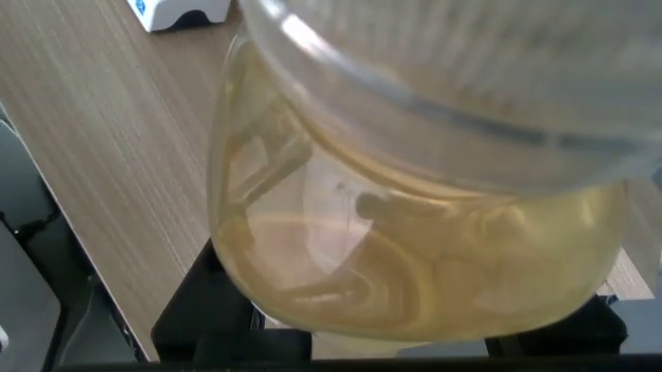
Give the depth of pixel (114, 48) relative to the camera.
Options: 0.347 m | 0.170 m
0.347 m
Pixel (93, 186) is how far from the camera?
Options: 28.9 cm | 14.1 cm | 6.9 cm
28.9 cm
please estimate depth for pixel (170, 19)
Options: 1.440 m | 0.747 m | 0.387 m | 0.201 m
0.387 m
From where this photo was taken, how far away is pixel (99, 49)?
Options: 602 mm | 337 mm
337 mm
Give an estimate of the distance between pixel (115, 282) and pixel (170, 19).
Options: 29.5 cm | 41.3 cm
29.5 cm
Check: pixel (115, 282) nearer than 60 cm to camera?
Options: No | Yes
Yes
